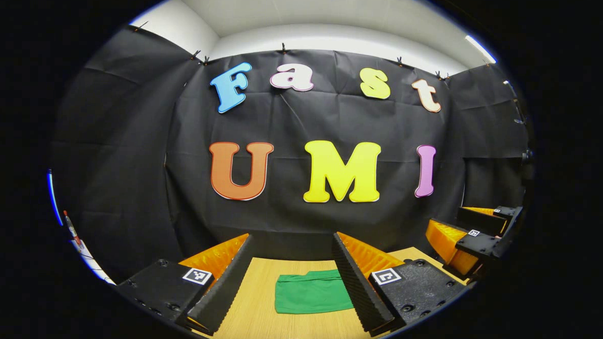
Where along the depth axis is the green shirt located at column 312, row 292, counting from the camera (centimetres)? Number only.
40.7

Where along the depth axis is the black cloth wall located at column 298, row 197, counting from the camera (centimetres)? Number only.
67.0

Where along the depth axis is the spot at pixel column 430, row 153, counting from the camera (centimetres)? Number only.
63.6

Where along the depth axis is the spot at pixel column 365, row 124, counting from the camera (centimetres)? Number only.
69.2

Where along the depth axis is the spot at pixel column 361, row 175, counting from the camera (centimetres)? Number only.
67.0

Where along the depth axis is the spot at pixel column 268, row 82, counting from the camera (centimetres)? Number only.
72.1

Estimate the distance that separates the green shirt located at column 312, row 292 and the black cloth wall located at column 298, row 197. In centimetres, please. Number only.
44.0

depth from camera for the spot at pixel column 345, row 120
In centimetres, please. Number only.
69.9

